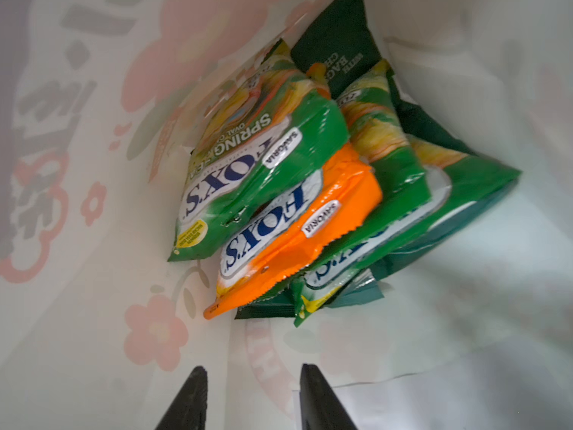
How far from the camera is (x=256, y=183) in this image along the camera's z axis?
15.0cm

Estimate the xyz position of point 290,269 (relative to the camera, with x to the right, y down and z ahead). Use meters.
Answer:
(0.001, 0.029, 0.144)

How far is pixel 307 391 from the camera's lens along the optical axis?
75mm

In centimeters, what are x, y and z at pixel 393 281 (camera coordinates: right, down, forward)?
(8.0, 4.9, 20.5)

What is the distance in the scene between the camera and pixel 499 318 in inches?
6.62

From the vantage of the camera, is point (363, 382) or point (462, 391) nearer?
point (462, 391)

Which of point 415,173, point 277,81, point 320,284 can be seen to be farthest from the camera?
point 277,81

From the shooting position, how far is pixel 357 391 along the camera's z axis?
18.7cm

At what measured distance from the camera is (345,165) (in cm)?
14.0

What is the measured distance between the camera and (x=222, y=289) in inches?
6.65

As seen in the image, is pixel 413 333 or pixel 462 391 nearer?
pixel 462 391

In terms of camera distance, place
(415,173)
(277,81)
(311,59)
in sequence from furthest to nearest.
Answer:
(311,59) → (277,81) → (415,173)

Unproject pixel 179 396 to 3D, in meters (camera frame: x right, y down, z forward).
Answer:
(-0.032, 0.050, 0.068)

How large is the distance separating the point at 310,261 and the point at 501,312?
123 mm

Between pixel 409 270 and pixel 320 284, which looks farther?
pixel 409 270

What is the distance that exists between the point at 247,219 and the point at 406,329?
135 millimetres

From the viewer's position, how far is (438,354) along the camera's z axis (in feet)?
0.573

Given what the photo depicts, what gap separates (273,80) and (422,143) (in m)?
0.113

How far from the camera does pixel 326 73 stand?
0.235 meters

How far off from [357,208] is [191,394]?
4.36 inches

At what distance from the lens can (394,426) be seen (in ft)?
0.556

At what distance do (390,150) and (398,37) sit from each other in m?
0.101

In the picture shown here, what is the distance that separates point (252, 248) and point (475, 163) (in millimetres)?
138
